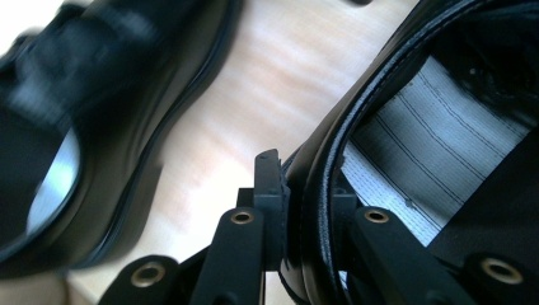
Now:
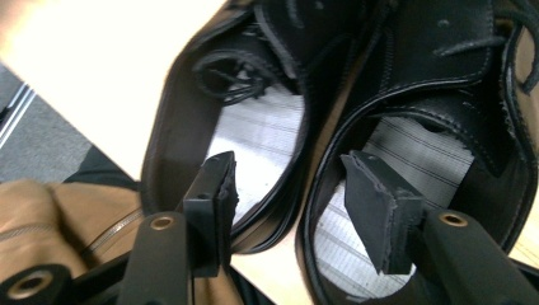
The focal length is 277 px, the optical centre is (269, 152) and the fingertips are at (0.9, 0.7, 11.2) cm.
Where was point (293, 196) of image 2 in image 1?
[109, 207]
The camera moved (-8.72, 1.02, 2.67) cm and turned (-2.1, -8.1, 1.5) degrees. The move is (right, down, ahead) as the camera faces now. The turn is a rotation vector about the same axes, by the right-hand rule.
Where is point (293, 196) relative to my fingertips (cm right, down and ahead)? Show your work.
In image 1: (109, 207)
Lens distortion: small
Corrected for the turn = (109, 207) rotated by (2.1, 8.1, -1.5) degrees = (160, 197)
Shift in x = 160 − 293 = -133 px
Pixels from centre = 160 − 269 = -109 px
Depth = (focal length × move right − pixels from centre × move ahead) ÷ shift = (277 × (-8.72) − (-109) × 2.67) ÷ (-133) = (-2415.44 − (-291.03)) ÷ (-133) = -2124.41 ÷ (-133) = 16.0 cm
Right of the camera = (x − centre x) × depth ÷ focal length = (293 − 269) × 16.0 ÷ 277 = 1.4 cm
Down from the camera = (y − centre y) × depth ÷ focal length = (196 − 152) × 16.0 ÷ 277 = 2.5 cm
Offset = (right, down, depth) − fingertips = (1.4, 2.5, 16.0) − (0.9, 0.7, 11.2) = (0.5, 1.8, 4.8) cm
Between the fingers? no
